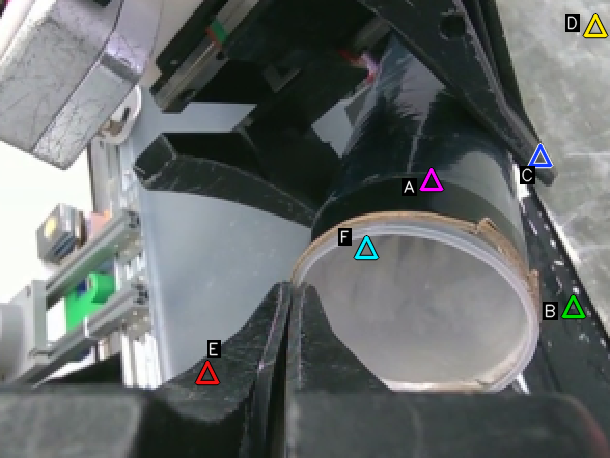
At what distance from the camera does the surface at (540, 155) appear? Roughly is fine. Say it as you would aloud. Nineteen centimetres
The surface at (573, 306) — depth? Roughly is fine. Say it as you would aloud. Thirty-seven centimetres
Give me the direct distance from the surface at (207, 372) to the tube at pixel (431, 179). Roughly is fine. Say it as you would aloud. Eight centimetres
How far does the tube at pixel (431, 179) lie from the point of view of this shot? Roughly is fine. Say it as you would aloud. Fourteen centimetres
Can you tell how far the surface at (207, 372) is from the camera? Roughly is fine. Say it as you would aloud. Eight centimetres
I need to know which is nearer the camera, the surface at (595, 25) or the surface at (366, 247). The surface at (366, 247)
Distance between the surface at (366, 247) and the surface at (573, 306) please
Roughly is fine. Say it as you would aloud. Twenty-nine centimetres
